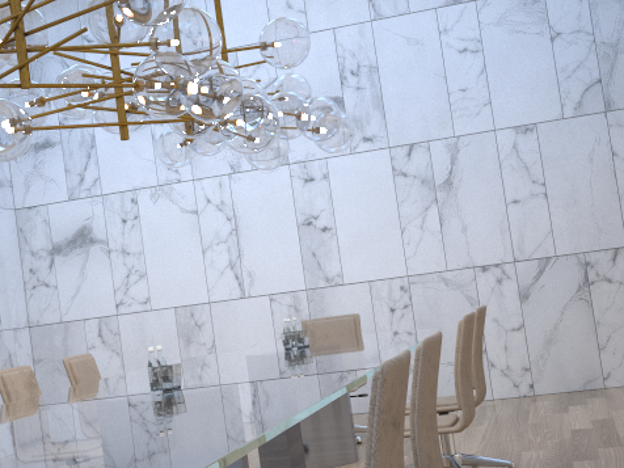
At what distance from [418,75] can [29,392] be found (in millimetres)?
5629

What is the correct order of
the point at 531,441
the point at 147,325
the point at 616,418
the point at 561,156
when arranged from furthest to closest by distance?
the point at 147,325, the point at 561,156, the point at 616,418, the point at 531,441

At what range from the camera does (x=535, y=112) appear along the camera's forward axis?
1104cm

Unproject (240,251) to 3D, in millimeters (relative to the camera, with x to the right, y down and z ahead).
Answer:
(-716, 170, 11586)

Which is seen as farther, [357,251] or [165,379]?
[357,251]

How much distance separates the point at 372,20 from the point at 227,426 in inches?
328

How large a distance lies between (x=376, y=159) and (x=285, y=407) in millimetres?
7552

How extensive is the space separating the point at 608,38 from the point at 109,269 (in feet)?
17.5

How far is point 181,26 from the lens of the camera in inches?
173

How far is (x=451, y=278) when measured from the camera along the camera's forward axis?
36.6 feet

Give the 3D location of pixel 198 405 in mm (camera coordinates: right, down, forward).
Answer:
(-433, 655, 4415)

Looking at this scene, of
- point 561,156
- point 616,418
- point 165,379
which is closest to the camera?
point 165,379

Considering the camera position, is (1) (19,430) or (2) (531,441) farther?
(2) (531,441)

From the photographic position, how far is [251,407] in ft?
13.4

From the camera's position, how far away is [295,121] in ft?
21.8

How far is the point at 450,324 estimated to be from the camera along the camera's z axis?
11150 millimetres

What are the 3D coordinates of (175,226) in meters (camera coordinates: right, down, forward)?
(-1.39, -0.08, 11.73)

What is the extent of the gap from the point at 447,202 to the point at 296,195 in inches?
57.6

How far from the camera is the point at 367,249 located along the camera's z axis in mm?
11331

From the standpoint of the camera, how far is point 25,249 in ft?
39.6

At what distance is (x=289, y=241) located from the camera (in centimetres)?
1148

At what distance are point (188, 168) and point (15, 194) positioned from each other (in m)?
1.94
